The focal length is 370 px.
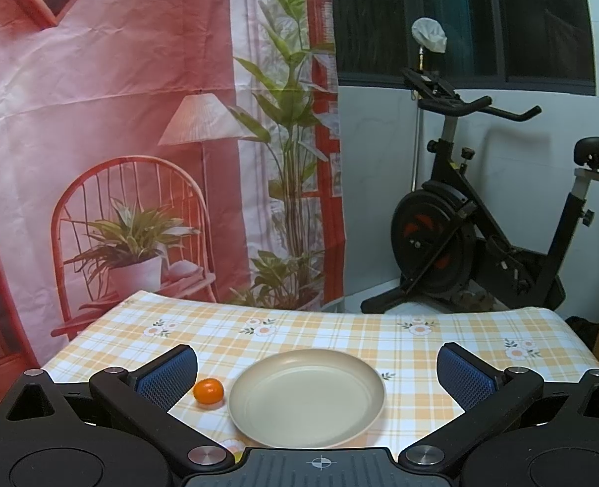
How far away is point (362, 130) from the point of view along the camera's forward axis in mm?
1620

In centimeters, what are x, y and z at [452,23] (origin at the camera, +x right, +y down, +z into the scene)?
(78.1, -116.7, 157.5)

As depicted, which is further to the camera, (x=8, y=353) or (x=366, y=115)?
(x=366, y=115)

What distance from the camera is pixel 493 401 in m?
0.07

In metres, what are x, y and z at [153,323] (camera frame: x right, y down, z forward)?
(-0.283, 0.151, 0.665)

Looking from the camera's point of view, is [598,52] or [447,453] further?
[598,52]

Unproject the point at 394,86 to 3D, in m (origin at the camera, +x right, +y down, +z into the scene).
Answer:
(0.453, -0.767, 1.646)

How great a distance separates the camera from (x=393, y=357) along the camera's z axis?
522 mm

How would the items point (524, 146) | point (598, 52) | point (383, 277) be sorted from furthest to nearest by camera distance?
point (383, 277), point (524, 146), point (598, 52)

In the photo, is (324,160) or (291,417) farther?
(324,160)

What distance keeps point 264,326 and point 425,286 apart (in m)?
1.11

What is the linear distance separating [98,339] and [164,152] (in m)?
0.45

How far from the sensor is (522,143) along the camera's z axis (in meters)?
1.27

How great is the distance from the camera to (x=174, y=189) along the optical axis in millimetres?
854

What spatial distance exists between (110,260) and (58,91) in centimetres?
40.3

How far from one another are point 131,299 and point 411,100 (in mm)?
1542

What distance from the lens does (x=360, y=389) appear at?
1.485 feet

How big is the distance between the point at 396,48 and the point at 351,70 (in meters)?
0.34

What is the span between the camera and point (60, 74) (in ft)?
1.98

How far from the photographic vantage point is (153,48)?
727mm

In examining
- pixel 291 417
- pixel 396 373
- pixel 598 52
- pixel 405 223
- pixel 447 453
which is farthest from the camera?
pixel 405 223

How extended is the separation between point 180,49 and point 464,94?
1246 mm

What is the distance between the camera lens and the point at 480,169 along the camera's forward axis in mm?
1498
